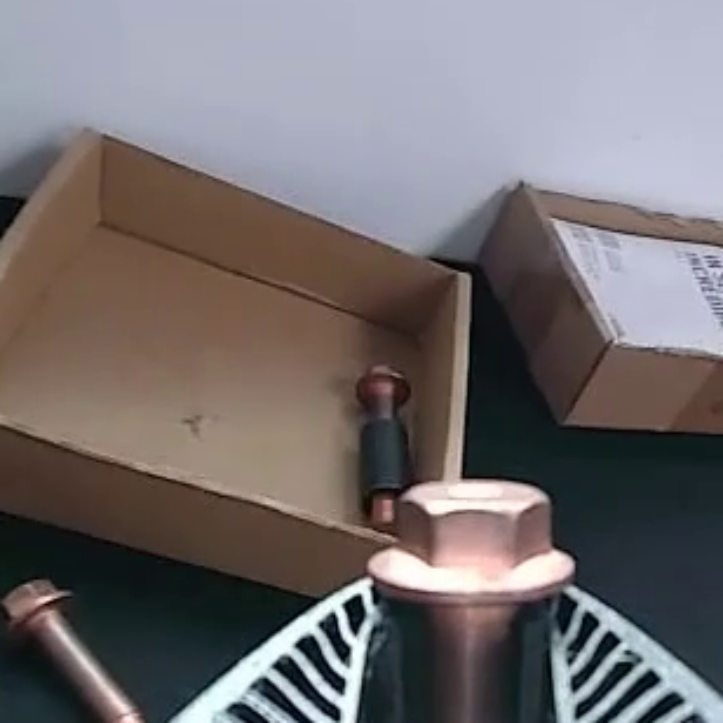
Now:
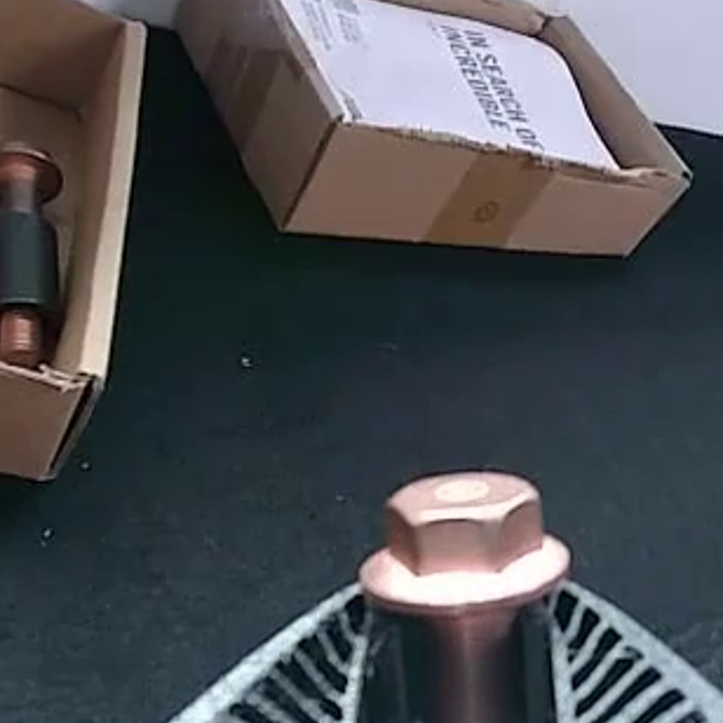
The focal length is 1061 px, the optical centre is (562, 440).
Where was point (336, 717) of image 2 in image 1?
on the gripper
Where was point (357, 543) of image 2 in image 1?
hidden
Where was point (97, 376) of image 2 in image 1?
hidden
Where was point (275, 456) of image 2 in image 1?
hidden
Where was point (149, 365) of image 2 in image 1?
hidden
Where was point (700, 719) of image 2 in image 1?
on the gripper
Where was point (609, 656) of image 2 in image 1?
on the gripper
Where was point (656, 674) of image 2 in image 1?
on the gripper
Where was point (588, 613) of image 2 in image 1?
on the gripper
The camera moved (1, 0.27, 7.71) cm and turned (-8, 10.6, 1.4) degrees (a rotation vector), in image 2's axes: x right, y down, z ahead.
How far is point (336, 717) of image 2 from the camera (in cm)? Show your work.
Same point in image 1: it moves with the camera, so can't triangulate
Depth ≈ 10.2 cm
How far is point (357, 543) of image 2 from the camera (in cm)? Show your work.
Same point in image 1: hidden, so can't triangulate
Depth ≈ 30.0 cm
